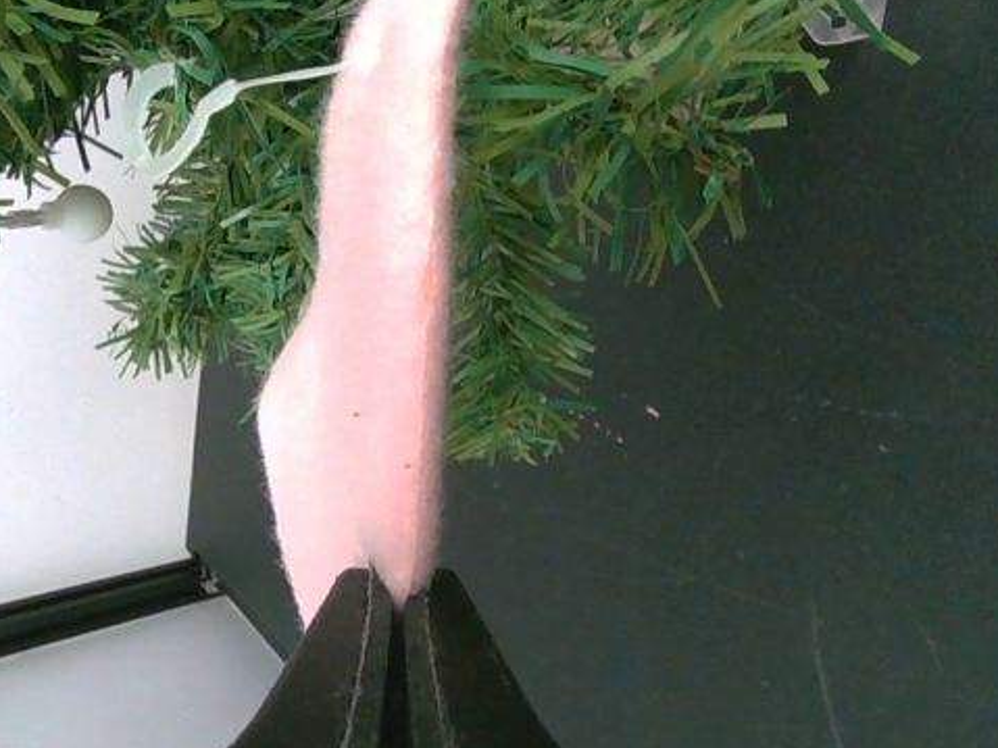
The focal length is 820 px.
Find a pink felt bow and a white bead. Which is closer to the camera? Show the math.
Pink felt bow: at (355, 392), depth: about 9.1 cm
White bead: at (82, 211), depth: about 21.1 cm
Depths: 9.1 < 21.1
Answer: pink felt bow
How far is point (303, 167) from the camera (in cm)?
20.8
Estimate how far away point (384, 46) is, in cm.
8.2
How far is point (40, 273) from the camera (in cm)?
58.4
